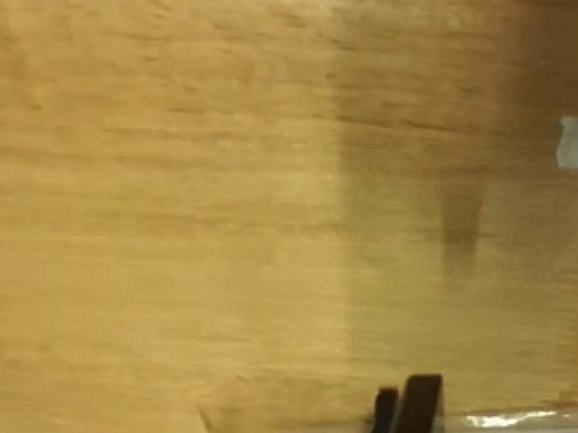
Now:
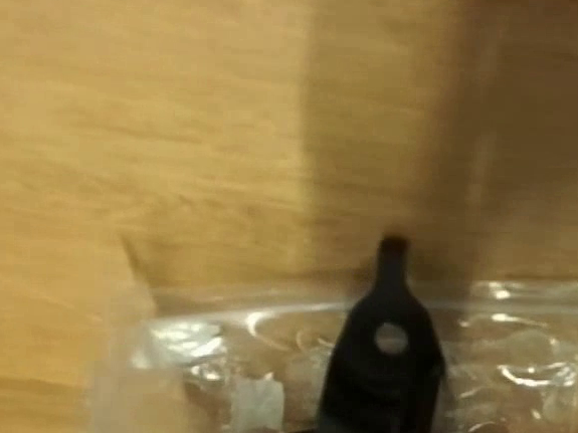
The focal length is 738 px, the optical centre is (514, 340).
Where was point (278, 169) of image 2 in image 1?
[303, 353]
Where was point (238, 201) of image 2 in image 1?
[278, 376]
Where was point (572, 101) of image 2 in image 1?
[494, 294]
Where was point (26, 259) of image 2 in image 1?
[133, 428]
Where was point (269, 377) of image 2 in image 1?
out of view
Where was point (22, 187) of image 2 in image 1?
[133, 379]
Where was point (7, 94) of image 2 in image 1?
[127, 323]
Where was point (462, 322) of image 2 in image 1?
out of view
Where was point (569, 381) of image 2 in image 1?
out of view
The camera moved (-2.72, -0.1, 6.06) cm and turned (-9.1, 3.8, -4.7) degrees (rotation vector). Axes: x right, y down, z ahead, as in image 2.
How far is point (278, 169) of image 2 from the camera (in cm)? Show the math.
Match in image 1: (303, 353)
Lens distortion: small
Corrected for the turn = (303, 353) rotated by (9.1, -3.8, 4.7) degrees = (251, 214)
Shift in y = 214 − 169 = 45 px
Pixels from centre = 214 − 340 = -126 px
Depth = (focal length × move down − pixels from centre × move ahead) ÷ shift = (738 × (-0.1) − (-126) × 6.06) ÷ 45 = (-73.8 − (-763.56)) ÷ 45 = 689.76 ÷ 45 = 15.3 cm
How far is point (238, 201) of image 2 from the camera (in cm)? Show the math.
Match in image 1: (278, 376)
Lens distortion: small
Corrected for the turn = (278, 376) rotated by (9.1, -3.8, 4.7) degrees = (224, 236)
Shift in y = 236 − 201 = 35 px
Pixels from centre = 236 − 340 = -104 px
Depth = (focal length × move down − pixels from centre × move ahead) ÷ shift = (738 × (-0.1) − (-104) × 6.06) ÷ 35 = (-73.8 − (-630.24)) ÷ 35 = 556.44 ÷ 35 = 15.9 cm
